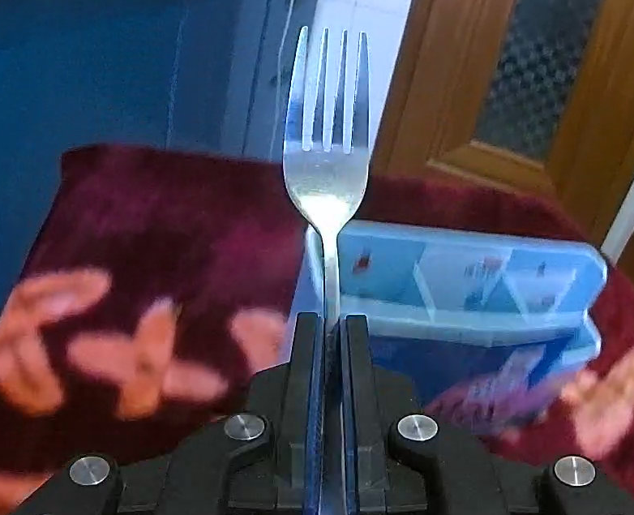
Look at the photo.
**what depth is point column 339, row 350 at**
Somewhere near 11.1 centimetres.

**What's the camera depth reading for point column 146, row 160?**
Somewhere near 48.4 centimetres.

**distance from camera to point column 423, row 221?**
Roughly 49.9 centimetres from the viewpoint.

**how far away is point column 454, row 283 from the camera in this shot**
It's 29.2 centimetres away.

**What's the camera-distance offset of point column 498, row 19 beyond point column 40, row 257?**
93.6 centimetres behind.

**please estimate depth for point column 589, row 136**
Looks like 137.0 centimetres.

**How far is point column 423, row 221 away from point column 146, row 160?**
I'd say 29.0 centimetres.

